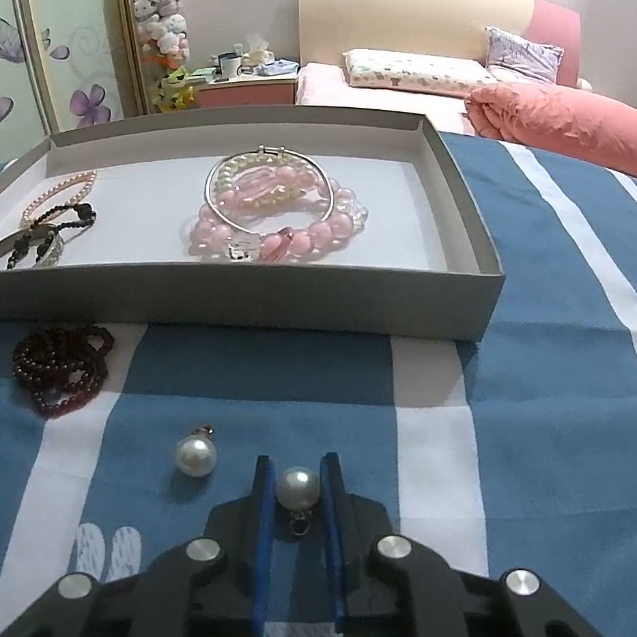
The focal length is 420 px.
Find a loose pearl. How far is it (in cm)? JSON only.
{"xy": [196, 456], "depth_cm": 12.4}
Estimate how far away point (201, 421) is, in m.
0.143
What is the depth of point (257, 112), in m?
0.276
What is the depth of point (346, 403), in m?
0.146
